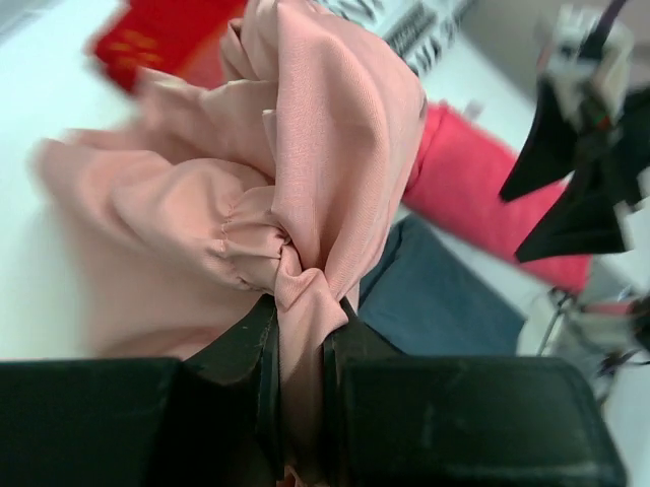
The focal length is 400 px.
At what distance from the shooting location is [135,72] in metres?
0.39

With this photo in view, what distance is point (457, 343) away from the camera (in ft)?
1.43

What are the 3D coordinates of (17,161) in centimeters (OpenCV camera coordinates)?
(-28.9, -7.6, 36.6)

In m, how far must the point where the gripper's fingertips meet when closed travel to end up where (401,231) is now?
0.33

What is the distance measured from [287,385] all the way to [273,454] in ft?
0.07

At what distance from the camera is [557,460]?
29 mm

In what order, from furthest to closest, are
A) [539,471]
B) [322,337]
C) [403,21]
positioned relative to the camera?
1. [403,21]
2. [322,337]
3. [539,471]

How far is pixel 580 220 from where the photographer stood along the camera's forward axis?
299mm

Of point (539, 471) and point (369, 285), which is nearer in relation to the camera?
point (539, 471)

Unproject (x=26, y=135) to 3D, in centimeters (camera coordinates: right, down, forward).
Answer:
(-28.5, -10.3, 37.2)

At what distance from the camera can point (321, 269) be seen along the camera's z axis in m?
0.12

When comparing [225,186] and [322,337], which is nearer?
[322,337]

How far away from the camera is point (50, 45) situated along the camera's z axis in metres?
0.39

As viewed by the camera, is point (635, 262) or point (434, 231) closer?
point (434, 231)

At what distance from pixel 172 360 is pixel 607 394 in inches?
27.13

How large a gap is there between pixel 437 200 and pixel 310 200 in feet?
1.36

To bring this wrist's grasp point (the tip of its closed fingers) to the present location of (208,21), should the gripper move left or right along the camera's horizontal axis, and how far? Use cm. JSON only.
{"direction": "left", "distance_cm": 11.9}

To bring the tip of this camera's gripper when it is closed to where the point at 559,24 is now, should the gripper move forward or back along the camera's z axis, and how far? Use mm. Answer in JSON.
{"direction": "forward", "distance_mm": 104}

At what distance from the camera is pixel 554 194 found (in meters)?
0.56

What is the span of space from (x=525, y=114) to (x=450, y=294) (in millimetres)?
342

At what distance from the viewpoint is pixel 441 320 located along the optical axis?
0.43 meters

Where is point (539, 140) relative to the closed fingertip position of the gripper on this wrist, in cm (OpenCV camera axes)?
(19.6, -11.2, 20.6)

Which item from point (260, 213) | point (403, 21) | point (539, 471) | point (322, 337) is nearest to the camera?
point (539, 471)

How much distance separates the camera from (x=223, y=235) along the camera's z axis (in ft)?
0.40

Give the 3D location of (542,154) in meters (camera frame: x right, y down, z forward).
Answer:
(0.198, -0.083, 0.365)

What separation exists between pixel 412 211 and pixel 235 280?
406 millimetres

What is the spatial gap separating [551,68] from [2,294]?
0.47m
